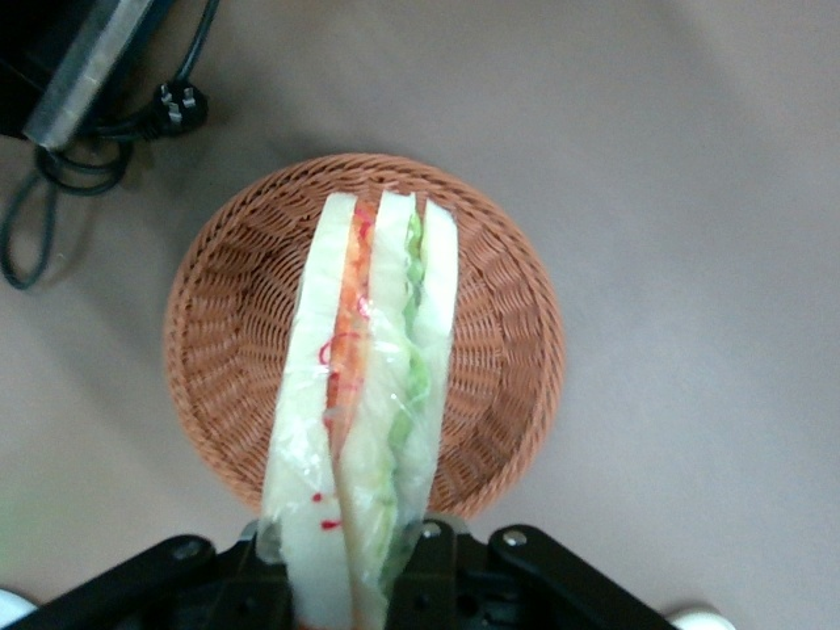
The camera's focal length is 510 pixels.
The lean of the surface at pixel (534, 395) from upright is 32°.
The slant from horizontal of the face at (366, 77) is 0°.
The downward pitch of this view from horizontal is 81°.
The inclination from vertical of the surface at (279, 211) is 28°.
